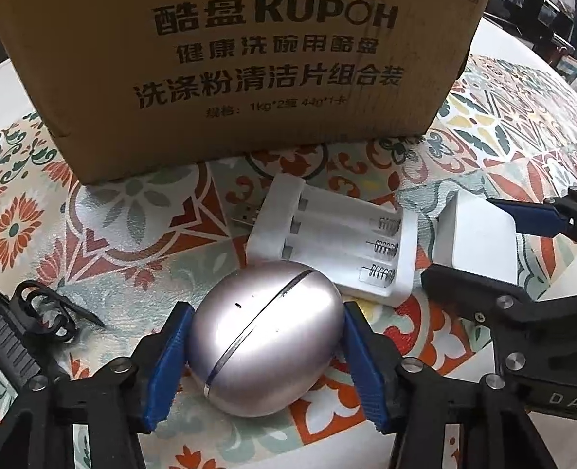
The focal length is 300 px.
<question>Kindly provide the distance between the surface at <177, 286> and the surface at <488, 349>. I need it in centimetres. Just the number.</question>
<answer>15.9</answer>
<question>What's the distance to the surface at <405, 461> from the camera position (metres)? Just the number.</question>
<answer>0.045</answer>
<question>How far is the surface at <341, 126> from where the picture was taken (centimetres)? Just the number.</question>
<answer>16.3</answer>
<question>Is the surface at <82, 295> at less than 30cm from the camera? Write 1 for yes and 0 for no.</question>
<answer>1</answer>
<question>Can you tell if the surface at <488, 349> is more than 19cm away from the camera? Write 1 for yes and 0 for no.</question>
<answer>0</answer>
